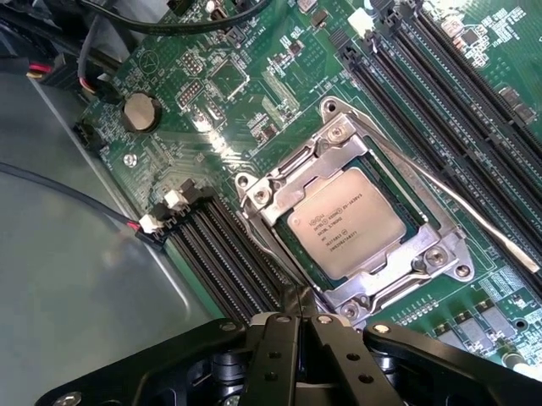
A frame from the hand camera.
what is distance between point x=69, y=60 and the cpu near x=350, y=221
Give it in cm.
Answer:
15
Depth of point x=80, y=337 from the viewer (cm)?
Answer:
12
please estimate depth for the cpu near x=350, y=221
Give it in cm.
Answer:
15
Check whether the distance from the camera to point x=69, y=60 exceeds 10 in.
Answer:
No
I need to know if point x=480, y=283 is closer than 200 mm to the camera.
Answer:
Yes
